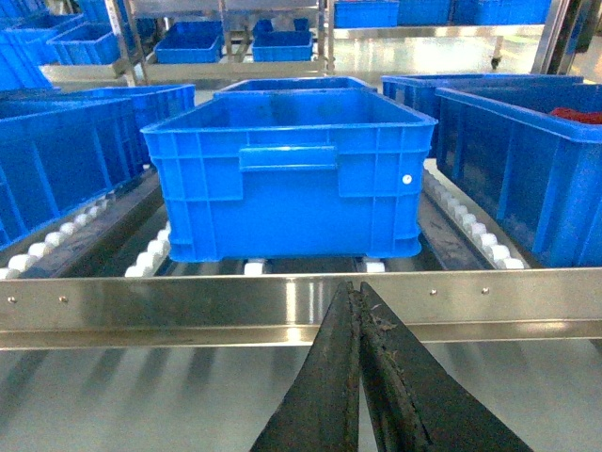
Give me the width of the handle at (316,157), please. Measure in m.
0.023 meters
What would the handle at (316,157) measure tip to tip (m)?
0.098 meters
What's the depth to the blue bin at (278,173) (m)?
0.398 meters
